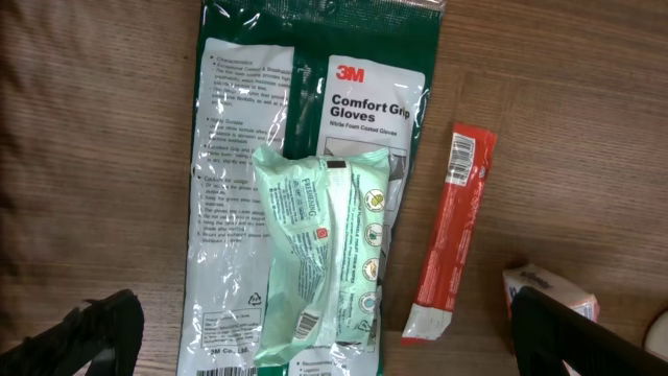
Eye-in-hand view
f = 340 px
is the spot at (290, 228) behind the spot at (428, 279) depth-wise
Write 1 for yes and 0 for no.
0
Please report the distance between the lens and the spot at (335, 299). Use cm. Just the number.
18.6
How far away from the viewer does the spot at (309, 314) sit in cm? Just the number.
18.1
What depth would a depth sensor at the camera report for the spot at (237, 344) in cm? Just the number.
20.6
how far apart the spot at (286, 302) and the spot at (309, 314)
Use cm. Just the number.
1.8
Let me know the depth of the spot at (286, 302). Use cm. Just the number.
19.1
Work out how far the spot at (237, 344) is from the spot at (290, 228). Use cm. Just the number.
8.8
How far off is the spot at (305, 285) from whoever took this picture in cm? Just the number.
18.4
